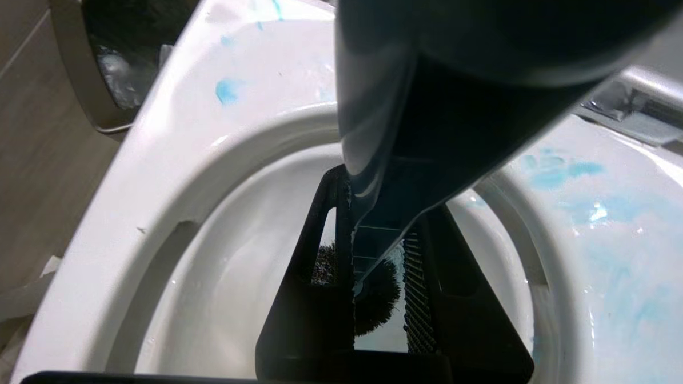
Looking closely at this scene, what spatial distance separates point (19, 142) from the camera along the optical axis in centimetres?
46.6

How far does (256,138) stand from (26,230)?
1.663ft

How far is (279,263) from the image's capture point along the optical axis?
32.8 cm

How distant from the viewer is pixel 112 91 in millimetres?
383

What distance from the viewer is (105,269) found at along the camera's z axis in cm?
21.1

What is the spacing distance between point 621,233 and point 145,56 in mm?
521

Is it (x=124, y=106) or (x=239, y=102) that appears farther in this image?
(x=124, y=106)

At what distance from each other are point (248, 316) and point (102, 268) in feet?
0.427

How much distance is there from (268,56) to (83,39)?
29.5cm

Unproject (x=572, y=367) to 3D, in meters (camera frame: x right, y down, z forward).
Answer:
(0.140, 0.107, 0.218)

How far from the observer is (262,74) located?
256 millimetres

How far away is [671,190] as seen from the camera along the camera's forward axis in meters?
0.226

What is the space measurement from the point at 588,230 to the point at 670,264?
5.1 cm

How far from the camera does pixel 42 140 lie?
0.492 metres

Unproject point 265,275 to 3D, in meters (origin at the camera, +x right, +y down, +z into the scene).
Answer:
(-0.068, 0.074, 0.323)

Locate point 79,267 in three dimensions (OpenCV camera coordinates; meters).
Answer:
(-0.155, 0.045, 0.211)

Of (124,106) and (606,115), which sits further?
(124,106)

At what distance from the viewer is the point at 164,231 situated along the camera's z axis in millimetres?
242

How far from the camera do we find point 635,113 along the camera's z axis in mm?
215

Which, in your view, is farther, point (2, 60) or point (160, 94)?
point (2, 60)

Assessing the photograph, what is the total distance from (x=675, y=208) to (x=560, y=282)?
8.3 centimetres
